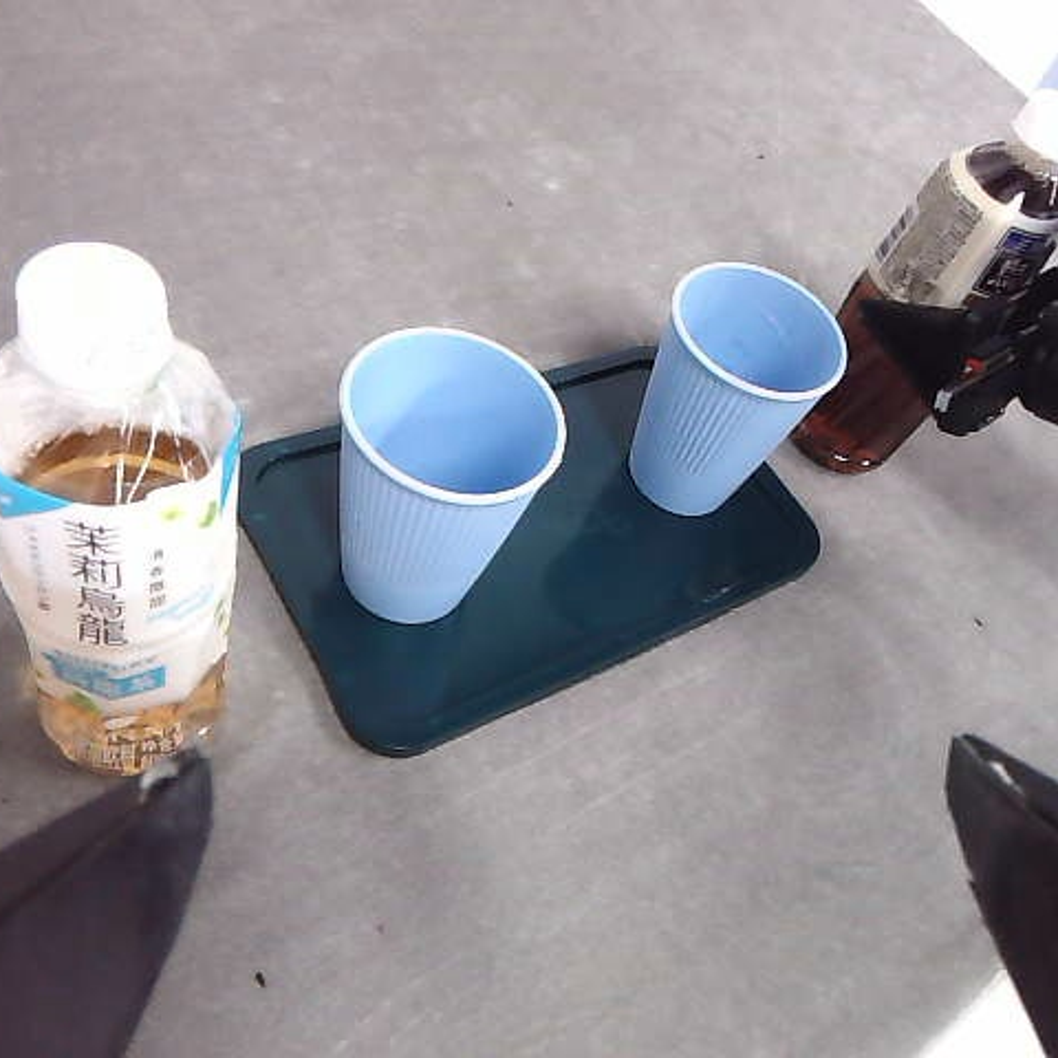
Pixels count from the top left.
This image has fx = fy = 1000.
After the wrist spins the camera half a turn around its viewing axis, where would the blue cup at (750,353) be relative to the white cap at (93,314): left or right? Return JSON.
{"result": "left"}
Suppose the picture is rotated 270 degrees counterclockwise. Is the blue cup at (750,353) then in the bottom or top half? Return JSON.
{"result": "bottom"}
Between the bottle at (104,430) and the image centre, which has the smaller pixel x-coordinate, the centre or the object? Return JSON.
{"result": "the object"}
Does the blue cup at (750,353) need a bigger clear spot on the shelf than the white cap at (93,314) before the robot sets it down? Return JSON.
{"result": "yes"}
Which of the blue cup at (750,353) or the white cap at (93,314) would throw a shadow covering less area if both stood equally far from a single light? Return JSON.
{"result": "the white cap"}
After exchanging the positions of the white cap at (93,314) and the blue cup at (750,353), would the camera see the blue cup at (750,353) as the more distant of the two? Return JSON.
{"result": "no"}
